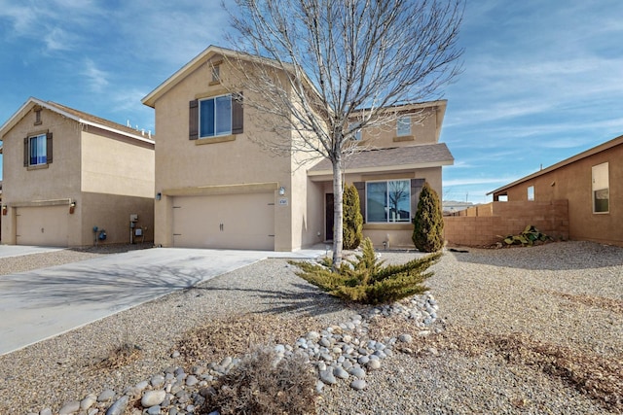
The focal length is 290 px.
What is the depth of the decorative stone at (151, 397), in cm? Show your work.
Opposite edges: (140, 401), (166, 394)
Physical size: about 22.6 cm
Apparent size = sqrt((166 - 140)^2 + (401 - 394)^2) = 27 px
Depth = focal length * physical size / apparent size = 290 * 22.6 / 27 = 242.7 cm
